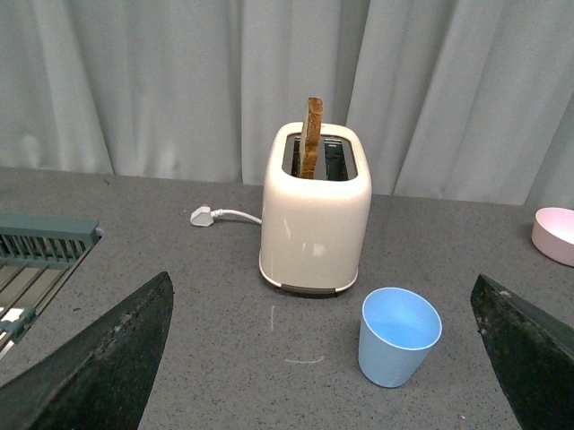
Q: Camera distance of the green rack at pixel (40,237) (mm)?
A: It's 574 millimetres away.
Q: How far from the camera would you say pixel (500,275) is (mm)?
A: 536 millimetres from the camera.
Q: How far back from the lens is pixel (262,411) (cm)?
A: The camera is 34.5 centimetres from pixel (262,411).
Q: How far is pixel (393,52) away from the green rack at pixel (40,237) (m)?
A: They're about 0.639 metres apart.
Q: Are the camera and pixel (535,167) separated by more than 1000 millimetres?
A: no
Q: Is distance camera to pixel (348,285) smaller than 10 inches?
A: no
